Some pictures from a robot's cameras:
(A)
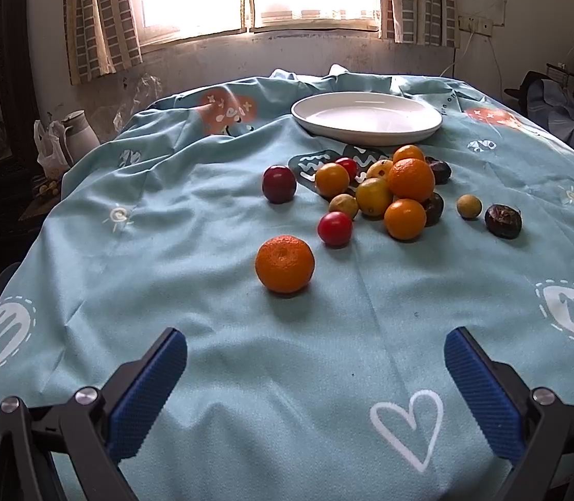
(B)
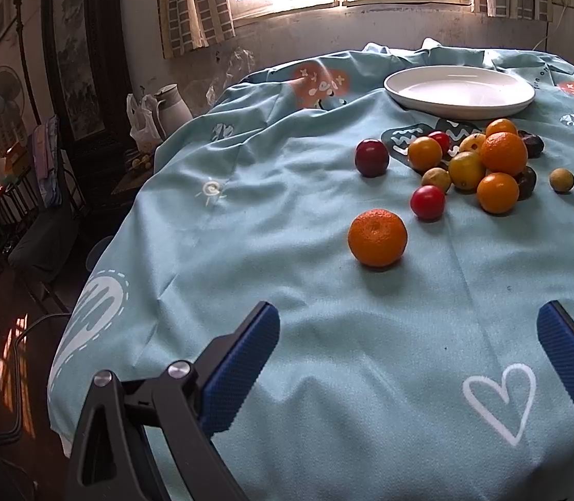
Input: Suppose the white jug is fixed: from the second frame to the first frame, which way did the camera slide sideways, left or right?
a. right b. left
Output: a.
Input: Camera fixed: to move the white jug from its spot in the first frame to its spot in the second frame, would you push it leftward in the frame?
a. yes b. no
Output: b.
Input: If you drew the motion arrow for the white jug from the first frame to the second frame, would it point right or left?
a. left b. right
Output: b.
